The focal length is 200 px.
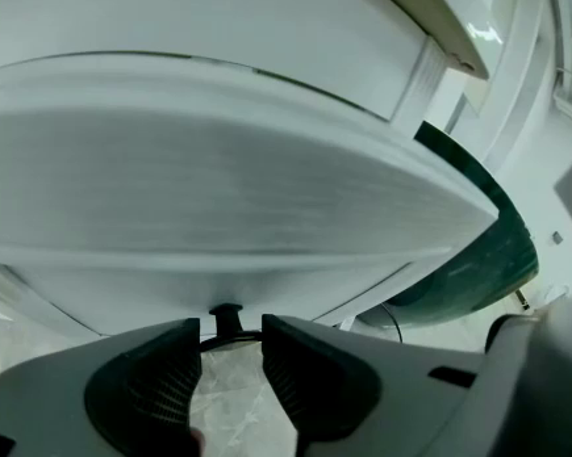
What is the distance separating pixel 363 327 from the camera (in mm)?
764

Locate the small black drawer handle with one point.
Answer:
[229, 323]

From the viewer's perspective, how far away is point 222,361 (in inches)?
19.03

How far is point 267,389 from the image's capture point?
0.489 metres

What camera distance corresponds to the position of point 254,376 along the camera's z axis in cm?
49.8

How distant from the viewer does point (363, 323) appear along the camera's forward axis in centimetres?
77.4
